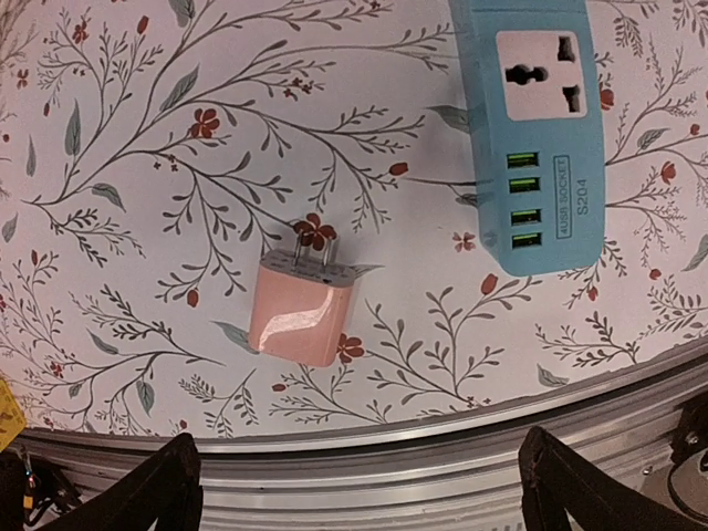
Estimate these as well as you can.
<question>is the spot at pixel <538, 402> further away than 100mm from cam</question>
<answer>Yes.</answer>
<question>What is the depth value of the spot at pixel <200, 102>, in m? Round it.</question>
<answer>0.16m.</answer>
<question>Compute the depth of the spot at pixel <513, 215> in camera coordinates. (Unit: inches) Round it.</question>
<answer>5in.</answer>
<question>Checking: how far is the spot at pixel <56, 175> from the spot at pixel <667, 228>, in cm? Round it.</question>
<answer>35cm.</answer>
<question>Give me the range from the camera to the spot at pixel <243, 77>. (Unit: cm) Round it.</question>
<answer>15cm.</answer>
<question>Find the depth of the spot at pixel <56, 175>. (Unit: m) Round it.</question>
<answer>0.17m.</answer>
